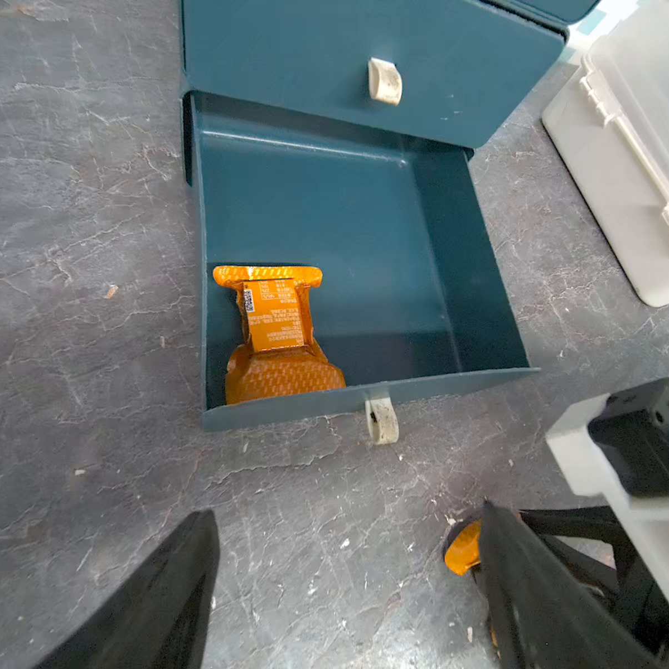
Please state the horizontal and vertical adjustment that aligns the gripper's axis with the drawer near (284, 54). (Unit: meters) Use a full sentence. In gripper coordinates, pointing the fingers straight at the drawer near (284, 54) calls for a shift of 0.027 meters left and 0.115 meters up.
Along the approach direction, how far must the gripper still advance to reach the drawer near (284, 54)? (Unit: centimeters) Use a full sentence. The forward offset of the drawer near (284, 54) from the gripper's fingertips along the tool axis is 14.6 centimeters.
